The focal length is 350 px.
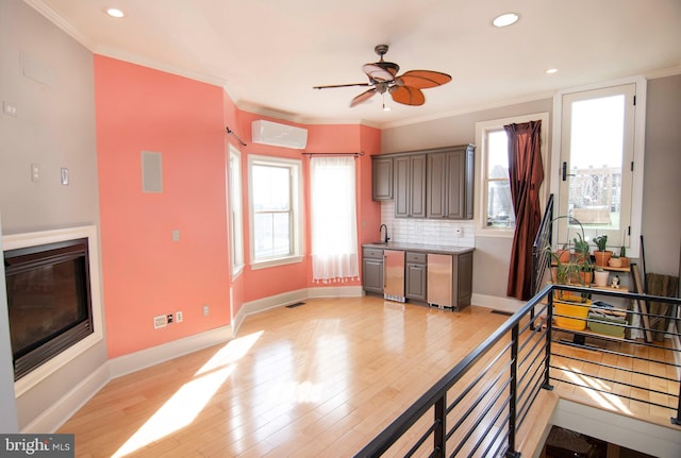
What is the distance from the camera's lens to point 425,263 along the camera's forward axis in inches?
206

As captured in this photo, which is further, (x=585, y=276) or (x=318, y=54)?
(x=585, y=276)

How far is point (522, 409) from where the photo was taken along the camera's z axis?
2553 mm

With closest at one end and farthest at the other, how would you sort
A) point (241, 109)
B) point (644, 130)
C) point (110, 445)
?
point (110, 445) → point (644, 130) → point (241, 109)

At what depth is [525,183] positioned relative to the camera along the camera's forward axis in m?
4.71

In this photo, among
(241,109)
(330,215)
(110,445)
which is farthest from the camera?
(330,215)

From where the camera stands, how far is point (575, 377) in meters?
3.14

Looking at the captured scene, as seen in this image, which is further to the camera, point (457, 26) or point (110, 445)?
point (457, 26)

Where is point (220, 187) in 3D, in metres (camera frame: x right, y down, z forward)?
(-1.35, -0.47, 3.99)

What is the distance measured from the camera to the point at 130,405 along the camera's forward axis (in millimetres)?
2803

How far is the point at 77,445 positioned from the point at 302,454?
1.50 m

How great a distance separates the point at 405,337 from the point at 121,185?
3351 mm

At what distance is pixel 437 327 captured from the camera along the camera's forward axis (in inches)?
175

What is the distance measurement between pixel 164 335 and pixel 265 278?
1.85 meters

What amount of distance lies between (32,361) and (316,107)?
13.7ft

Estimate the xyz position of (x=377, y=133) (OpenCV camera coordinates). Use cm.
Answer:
(65, -169, 623)

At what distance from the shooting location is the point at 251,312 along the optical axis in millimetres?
5105

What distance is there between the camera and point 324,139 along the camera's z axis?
5.82 meters

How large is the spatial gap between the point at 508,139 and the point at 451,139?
2.81ft

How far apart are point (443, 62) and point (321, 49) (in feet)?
4.06

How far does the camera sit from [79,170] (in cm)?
288

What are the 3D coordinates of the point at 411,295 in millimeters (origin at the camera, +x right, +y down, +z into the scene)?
(1087, 1030, 5441)

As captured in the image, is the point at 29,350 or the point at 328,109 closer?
the point at 29,350
